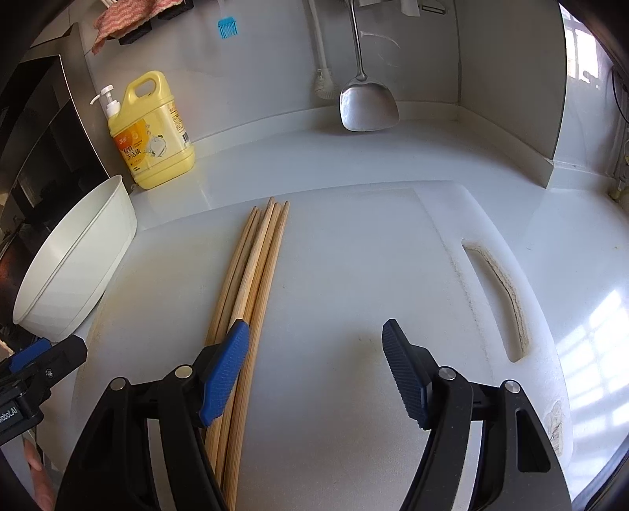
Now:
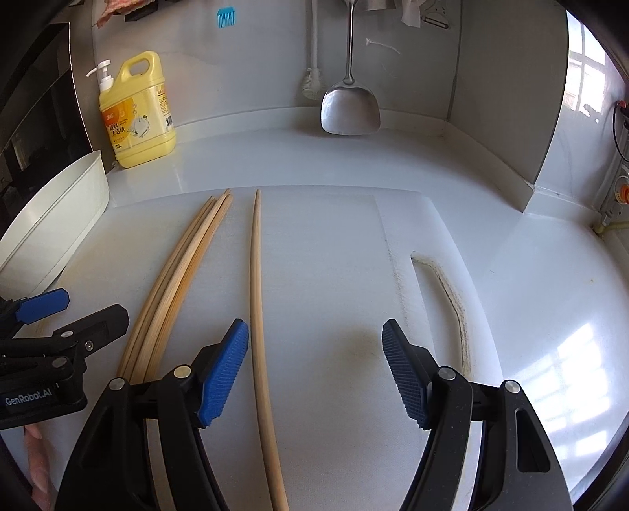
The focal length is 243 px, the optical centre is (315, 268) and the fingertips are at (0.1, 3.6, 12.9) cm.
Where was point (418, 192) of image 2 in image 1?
[451, 180]
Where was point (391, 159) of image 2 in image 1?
[417, 150]
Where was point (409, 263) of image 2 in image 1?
[462, 250]
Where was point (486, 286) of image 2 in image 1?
[527, 264]
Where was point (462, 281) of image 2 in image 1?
[508, 262]
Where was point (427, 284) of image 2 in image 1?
[479, 269]
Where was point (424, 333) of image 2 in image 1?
[486, 314]
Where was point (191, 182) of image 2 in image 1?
[217, 196]
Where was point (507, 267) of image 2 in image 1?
[541, 242]
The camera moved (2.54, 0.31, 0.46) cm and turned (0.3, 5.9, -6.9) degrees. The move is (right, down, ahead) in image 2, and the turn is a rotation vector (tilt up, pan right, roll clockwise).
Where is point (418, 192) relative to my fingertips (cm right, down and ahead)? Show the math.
Same point in image 1: (451, 180)
Lens distortion: too large to triangulate
Estimated depth ~ 23.7 cm
Right of the camera ~ 11.1 cm
Down from the camera ~ -8.3 cm
Offset = (right, down, depth) - fingertips = (11.1, -8.3, 23.7) - (0.1, 3.6, 12.9) = (11.0, -11.9, 10.8) cm
Would the fingertips close on that exact spot? no
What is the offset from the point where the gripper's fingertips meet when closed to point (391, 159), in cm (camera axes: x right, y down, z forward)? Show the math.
Same point in image 1: (417, 150)
Lens distortion: too large to triangulate
Estimated depth ~ 29.0 cm
Right of the camera ~ 10.2 cm
Down from the camera ~ -14.7 cm
Offset = (right, down, depth) - fingertips = (10.2, -14.7, 29.0) - (0.1, 3.6, 12.9) = (10.1, -18.3, 16.1) cm
Would the fingertips close on that exact spot? no
